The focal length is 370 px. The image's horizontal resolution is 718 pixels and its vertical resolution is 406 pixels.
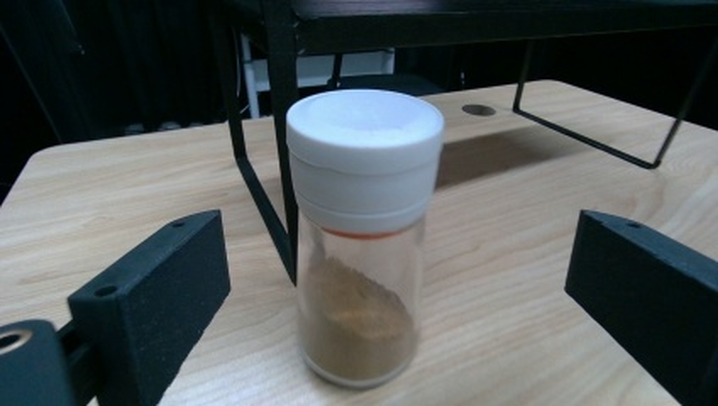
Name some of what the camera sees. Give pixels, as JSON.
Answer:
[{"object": "jar", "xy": [364, 235]}]

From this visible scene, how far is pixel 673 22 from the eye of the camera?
0.971ft

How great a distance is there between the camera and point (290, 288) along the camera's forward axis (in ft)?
0.887

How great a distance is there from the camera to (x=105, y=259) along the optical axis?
282 mm
